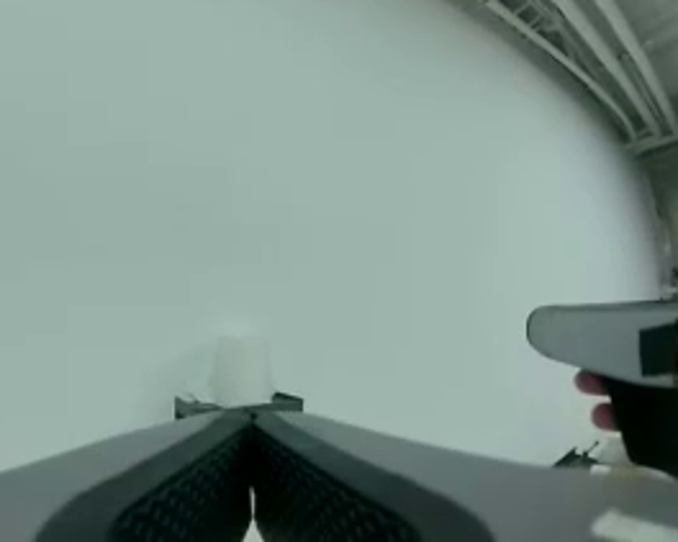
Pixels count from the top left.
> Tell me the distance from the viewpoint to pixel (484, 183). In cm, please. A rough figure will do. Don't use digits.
one hundred twenty-seven centimetres
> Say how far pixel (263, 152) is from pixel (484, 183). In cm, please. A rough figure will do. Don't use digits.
eighty-three centimetres
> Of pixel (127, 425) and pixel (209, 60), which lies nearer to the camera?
pixel (127, 425)
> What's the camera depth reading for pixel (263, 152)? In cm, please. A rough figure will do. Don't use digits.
seventy-three centimetres
